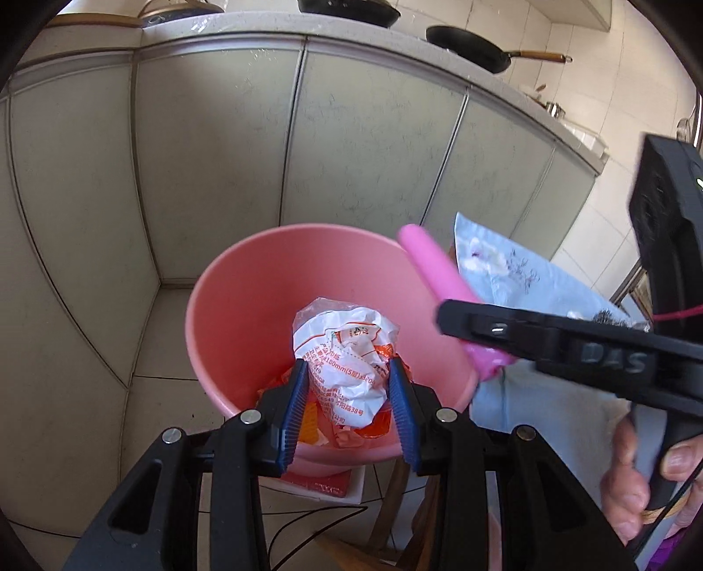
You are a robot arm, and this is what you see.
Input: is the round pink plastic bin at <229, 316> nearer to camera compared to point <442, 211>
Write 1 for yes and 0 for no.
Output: 1
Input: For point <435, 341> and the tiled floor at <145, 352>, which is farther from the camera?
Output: tiled floor at <145, 352>
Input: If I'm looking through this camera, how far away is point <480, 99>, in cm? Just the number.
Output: 49.4
